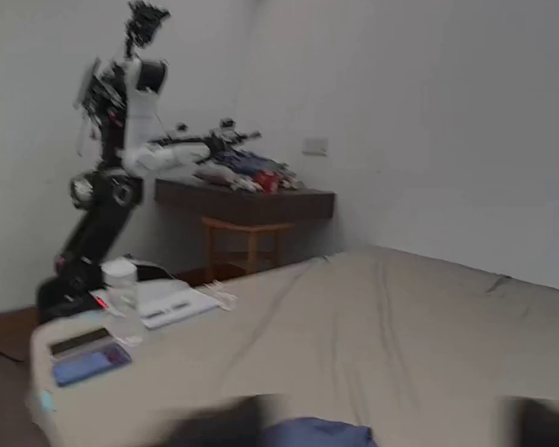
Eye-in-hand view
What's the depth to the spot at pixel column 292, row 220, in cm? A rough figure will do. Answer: In camera coordinates, the spot at pixel column 292, row 220 has a depth of 165 cm.
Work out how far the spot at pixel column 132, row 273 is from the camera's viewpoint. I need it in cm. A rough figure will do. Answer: Along the camera's viewing axis, the spot at pixel column 132, row 273 is 68 cm out.
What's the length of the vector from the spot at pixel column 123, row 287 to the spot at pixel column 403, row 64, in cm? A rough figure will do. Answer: The direct distance between the spot at pixel column 123, row 287 and the spot at pixel column 403, row 64 works out to 153 cm.
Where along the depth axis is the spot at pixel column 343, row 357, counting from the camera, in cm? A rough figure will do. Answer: The estimated depth of the spot at pixel column 343, row 357 from the camera is 66 cm.
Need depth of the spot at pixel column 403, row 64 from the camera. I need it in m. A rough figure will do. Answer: The spot at pixel column 403, row 64 has a depth from the camera of 1.51 m.
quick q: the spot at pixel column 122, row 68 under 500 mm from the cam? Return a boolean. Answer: False
